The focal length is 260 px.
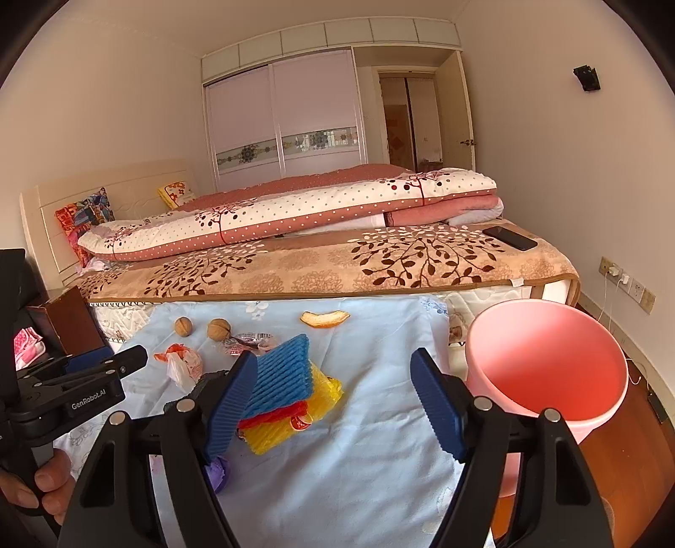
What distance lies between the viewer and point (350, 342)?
0.338 m

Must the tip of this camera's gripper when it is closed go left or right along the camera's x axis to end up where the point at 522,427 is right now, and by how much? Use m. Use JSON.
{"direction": "right", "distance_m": 0.061}

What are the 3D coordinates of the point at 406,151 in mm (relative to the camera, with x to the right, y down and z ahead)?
(981, -1855, 3150)

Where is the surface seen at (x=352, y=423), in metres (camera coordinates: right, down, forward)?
(0.017, 0.131, 0.224)

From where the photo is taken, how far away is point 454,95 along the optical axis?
2055mm

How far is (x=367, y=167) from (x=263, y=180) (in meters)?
1.478

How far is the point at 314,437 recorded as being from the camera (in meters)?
0.213

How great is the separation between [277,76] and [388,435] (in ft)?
10.166

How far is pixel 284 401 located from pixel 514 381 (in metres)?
0.380

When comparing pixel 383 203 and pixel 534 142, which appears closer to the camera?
pixel 383 203

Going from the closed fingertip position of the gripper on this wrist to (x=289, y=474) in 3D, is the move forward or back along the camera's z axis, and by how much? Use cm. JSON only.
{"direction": "forward", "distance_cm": 4.8}

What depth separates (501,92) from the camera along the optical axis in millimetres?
1330

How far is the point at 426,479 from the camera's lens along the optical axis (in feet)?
0.500

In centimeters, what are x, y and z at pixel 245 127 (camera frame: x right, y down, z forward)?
(-99.3, -175.5, 236.7)

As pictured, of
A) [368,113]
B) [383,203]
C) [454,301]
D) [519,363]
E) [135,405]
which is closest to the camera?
[135,405]

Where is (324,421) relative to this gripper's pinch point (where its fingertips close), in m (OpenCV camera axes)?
(-0.012, 0.095, 0.101)

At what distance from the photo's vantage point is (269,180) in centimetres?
262.3

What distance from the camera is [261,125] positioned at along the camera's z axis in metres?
2.347

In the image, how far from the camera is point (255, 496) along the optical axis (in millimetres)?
155

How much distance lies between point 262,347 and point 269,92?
291.9cm

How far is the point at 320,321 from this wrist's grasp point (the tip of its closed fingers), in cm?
24.4

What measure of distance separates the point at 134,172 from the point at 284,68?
187.6cm

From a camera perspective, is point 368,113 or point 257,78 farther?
point 368,113

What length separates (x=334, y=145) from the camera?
2390mm

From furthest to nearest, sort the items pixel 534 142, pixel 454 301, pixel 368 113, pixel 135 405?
pixel 368 113 → pixel 534 142 → pixel 454 301 → pixel 135 405

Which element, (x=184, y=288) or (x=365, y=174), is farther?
(x=365, y=174)

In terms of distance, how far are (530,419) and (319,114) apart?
2850mm
